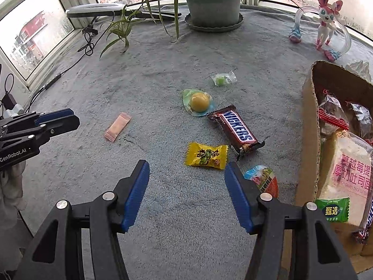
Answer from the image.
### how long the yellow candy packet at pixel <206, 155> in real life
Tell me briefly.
Somewhere around 0.048m.

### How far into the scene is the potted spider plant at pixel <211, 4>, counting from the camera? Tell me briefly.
0.285m.

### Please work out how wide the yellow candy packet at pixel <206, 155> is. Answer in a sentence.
I'd estimate 0.025m.

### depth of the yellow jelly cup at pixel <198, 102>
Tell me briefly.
Roughly 0.221m.

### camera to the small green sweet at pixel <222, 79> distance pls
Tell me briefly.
0.243m from the camera.

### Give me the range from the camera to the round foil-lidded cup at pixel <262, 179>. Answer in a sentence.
It's 0.149m away.

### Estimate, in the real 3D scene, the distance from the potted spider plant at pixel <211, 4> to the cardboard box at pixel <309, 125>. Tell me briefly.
Just about 0.300m.

